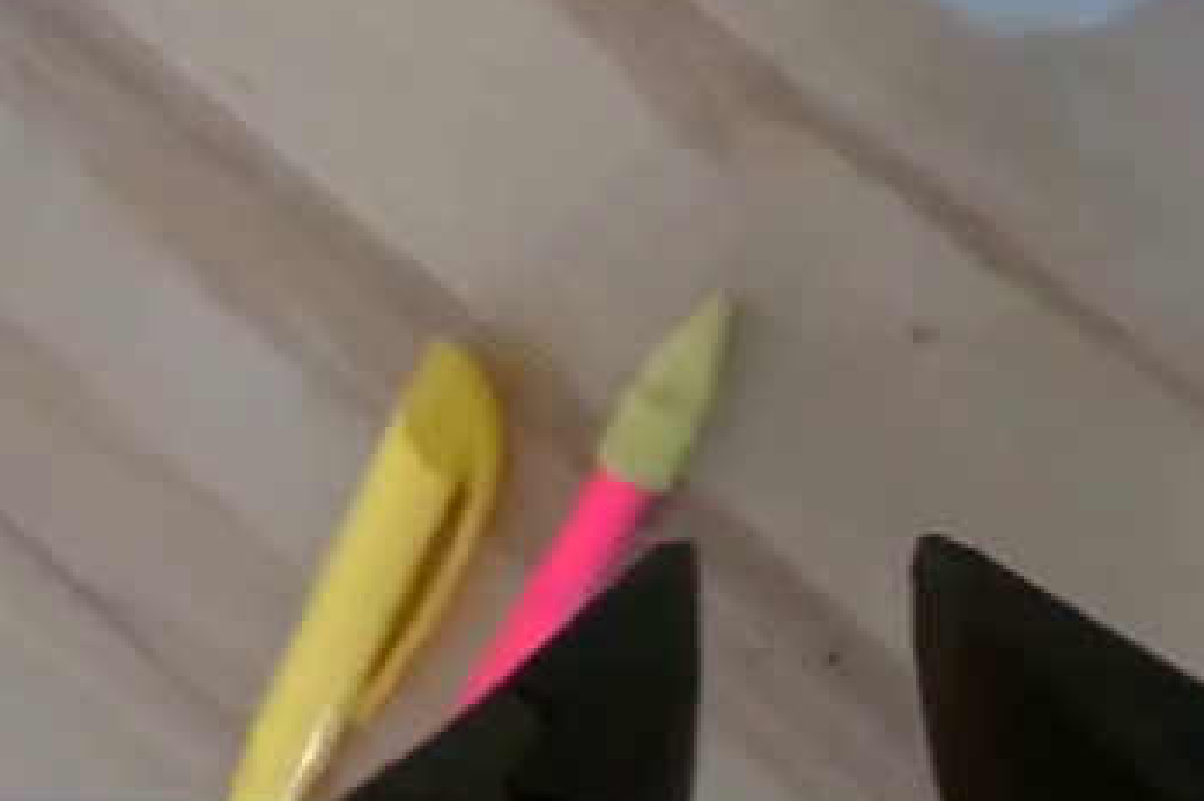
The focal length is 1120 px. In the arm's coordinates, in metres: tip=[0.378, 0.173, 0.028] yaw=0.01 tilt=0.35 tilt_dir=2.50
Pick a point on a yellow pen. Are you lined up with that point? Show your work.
Yellow pen: pixel (376, 566)
Where the gripper would land: (847, 505)
Gap right in the image ≈ -0.059 m
Gap up in the image ≈ -0.010 m
Image right, in the arm's axes = (cos(yaw), sin(yaw)) = (cos(0.01), sin(0.01)) = (1.000, 0.010)
Image up, in the arm's axes = (-sin(yaw), cos(yaw)) = (-0.010, 1.000)
Move = gap right × image right + gap up × image up = -0.059 × (1.000, 0.010) + (-0.010) × (-0.010, 1.000) = (-0.059, -0.011) m
Goal = tip + move = (0.378, 0.173) + (-0.059, -0.011) = (0.319, 0.162) m
Distance to move = √((-0.059)² + (-0.011)²) = 0.060 m
Lined up (within 0.02 m)? 0.060 ≥ 0.02, so no
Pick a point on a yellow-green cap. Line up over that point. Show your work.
Yellow-green cap: pixel (667, 403)
Where the gripper would land: (847, 505)
Gap right in the image ≈ -0.022 m
Gap up in the image ≈ 0.012 m
Image right, in the arm's axes = (cos(yaw), sin(yaw)) = (cos(0.01), sin(0.01)) = (1.000, 0.010)
Image up, in the arm's axes = (-sin(yaw), cos(yaw)) = (-0.010, 1.000)
Move = gap right × image right + gap up × image up = -0.022 × (1.000, 0.010) + 0.012 × (-0.010, 1.000) = (-0.022, 0.012) m
Goal = tip + move = (0.378, 0.173) + (-0.022, 0.012) = (0.356, 0.185) m
Distance to move = √((-0.022)² + 0.012²) = 0.025 m
Lined up before moving (within 0.02 m)? 0.025 ≥ 0.02, so no
